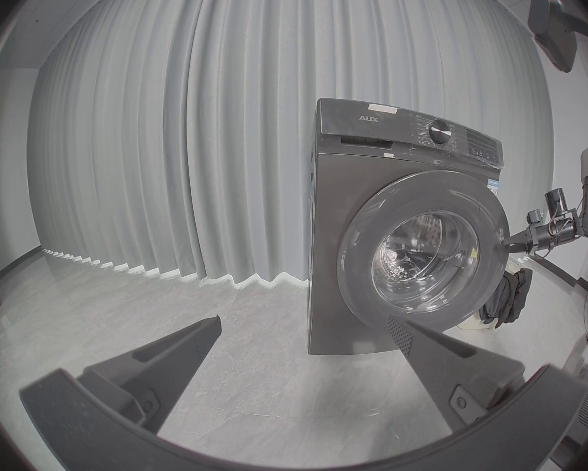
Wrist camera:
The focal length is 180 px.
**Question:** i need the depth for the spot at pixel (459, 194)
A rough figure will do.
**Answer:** Roughly 0.33 metres.

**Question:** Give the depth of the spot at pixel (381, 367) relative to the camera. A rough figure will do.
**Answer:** Roughly 0.56 metres.

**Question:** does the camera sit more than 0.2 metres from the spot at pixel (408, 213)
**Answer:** Yes.

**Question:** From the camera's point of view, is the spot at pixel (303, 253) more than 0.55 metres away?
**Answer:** Yes.

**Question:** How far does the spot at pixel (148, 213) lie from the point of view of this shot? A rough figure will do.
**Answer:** Roughly 0.94 metres.

